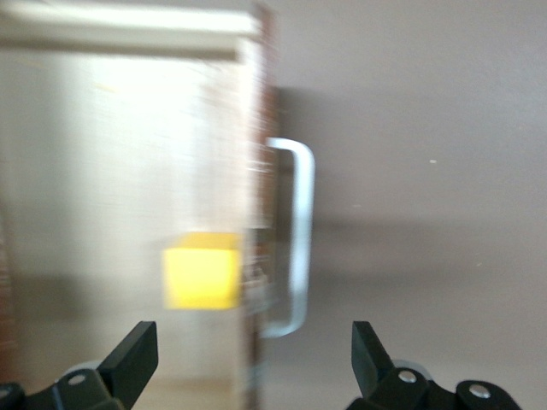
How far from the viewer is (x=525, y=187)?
0.39 m

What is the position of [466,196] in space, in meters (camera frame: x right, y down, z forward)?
(0.230, -0.014, 0.398)

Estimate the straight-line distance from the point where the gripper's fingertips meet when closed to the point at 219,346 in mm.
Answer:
171

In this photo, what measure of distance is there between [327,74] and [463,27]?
155 mm

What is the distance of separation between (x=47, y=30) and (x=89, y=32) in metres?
0.03

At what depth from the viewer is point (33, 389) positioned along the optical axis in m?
0.30

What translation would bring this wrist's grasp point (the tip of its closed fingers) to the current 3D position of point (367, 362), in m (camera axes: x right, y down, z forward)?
(0.045, -0.005, -0.041)

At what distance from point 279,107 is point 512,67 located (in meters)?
0.26

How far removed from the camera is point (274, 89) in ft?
1.24

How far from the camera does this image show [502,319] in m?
0.43

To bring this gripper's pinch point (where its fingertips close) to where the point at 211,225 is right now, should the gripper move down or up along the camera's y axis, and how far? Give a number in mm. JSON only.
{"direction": "up", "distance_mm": 47}

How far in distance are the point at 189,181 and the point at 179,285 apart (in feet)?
0.29

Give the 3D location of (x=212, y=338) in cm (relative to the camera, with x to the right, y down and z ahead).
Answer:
(-6.1, 12.3, 31.3)

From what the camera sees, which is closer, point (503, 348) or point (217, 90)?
point (217, 90)

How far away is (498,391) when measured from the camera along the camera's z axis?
0.309 feet

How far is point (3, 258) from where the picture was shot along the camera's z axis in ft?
0.92

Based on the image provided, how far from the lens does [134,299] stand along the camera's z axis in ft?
1.00

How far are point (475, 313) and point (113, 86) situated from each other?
48.4 cm

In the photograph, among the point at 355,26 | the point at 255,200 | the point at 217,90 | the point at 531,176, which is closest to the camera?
the point at 255,200

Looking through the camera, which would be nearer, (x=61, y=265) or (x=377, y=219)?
(x=61, y=265)

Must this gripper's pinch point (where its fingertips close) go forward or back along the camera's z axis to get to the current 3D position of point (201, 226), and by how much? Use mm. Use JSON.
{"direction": "forward", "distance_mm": 126}

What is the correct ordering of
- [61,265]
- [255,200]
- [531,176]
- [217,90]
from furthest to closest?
[531,176] > [61,265] > [217,90] > [255,200]

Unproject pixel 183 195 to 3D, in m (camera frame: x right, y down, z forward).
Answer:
(-0.080, -0.012, 0.285)

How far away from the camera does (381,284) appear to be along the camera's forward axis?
42.3 cm

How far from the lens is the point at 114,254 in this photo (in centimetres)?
29.5
